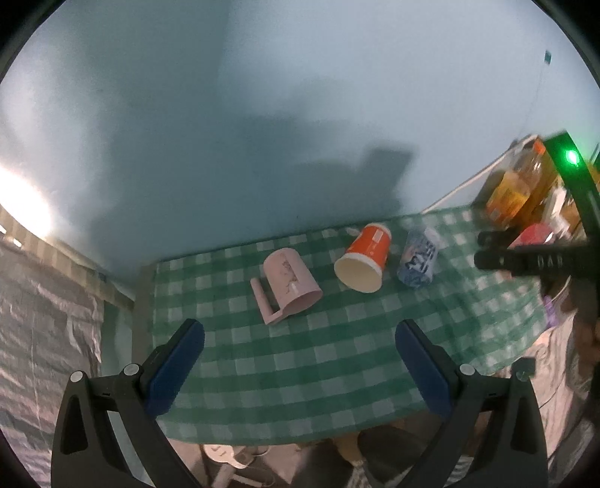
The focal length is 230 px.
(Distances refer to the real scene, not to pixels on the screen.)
How far is the point at (443, 96) located from the point at (218, 202)? Answer: ~41cm.
Give me the range from the camera to the point at (129, 200). Answer: ~31cm.
what depth is the point at (184, 146) at Answer: ~27cm.
Say how far the point at (330, 93) is from the point at (160, 259). Answer: ~49cm.
